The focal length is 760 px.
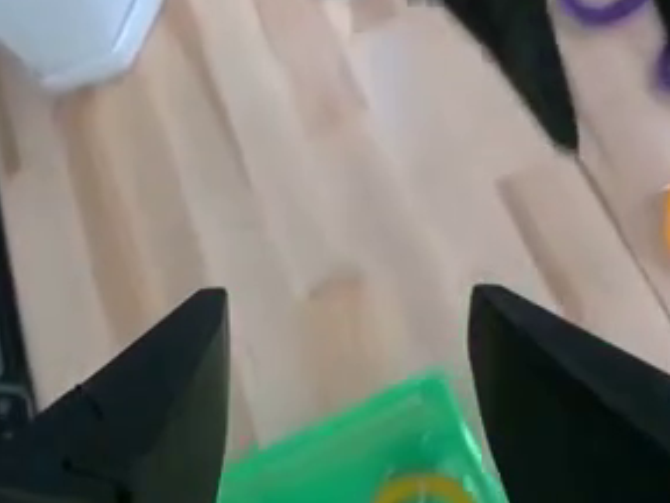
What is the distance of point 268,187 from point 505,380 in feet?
1.266

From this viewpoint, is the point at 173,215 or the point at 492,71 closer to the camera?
the point at 492,71

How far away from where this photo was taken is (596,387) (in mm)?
76

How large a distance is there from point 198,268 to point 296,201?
7.5cm

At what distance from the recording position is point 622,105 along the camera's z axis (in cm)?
41.0

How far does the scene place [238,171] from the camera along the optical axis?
48.2cm

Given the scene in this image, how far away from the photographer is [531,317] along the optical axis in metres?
0.096

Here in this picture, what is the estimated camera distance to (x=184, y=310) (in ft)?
0.320

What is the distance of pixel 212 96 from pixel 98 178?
9.9 cm

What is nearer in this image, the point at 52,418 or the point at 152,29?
the point at 52,418

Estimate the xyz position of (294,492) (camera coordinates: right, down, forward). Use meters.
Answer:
(-0.022, 0.128, 0.413)

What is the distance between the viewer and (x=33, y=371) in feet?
1.623

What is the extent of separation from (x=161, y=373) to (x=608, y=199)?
1.190ft

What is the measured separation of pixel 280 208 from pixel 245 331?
0.077 m

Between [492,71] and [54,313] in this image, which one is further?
[54,313]

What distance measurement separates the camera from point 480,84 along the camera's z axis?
441 millimetres

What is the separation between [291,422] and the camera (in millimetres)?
428

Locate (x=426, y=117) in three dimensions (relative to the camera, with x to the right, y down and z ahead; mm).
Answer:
(54, -79, 447)

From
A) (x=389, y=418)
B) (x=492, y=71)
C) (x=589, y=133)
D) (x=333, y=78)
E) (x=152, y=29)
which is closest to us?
(x=389, y=418)

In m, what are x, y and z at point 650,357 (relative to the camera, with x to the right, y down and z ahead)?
(0.151, 0.050, 0.376)

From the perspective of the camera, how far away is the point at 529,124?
425 mm

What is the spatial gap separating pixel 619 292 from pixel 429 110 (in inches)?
5.79

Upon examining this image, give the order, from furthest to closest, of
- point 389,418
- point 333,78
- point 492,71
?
point 333,78 → point 492,71 → point 389,418
